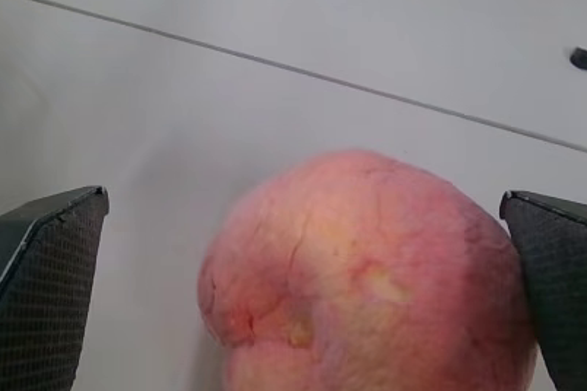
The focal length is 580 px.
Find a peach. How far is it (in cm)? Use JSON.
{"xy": [362, 302], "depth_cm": 8.3}
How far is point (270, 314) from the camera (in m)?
0.094
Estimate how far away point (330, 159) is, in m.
0.104
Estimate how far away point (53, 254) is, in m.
0.076
